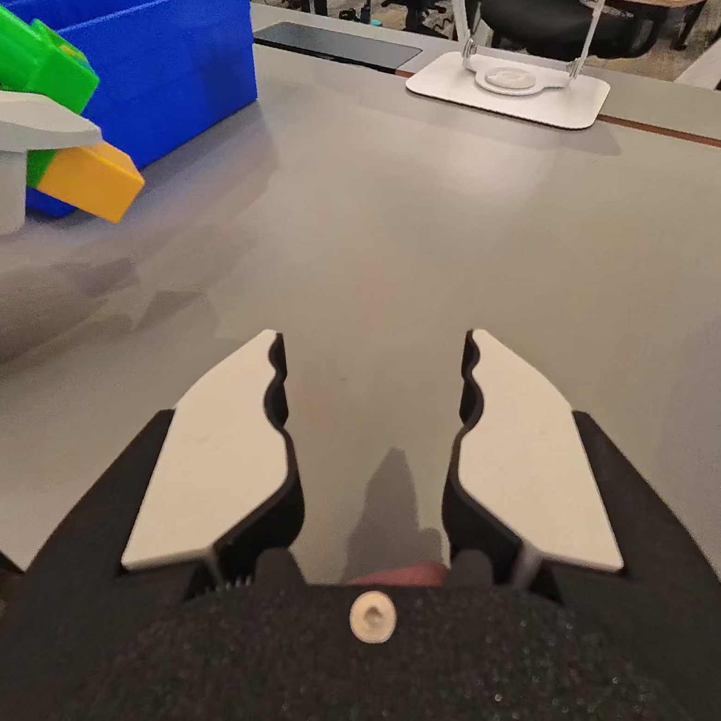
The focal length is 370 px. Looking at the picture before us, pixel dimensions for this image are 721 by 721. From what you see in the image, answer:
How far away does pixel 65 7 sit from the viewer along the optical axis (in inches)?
16.03

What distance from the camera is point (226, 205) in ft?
1.030

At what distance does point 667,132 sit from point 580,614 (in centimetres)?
53.8

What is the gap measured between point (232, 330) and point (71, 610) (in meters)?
0.191

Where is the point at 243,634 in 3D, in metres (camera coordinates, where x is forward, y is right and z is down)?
(0.048, -0.015, 0.035)

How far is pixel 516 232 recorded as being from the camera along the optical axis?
29.0 cm

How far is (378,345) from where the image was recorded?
0.744ft

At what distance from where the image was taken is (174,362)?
0.726 feet

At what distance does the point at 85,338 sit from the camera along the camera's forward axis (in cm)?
23.3

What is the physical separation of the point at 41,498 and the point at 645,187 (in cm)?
48.5

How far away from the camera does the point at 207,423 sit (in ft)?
0.286

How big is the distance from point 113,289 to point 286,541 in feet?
0.818

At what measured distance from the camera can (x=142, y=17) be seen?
286mm

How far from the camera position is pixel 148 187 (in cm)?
32.9

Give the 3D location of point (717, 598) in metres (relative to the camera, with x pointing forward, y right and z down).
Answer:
(0.053, 0.053, 0.035)

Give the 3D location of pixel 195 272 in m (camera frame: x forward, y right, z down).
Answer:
(0.267, -0.114, -0.062)
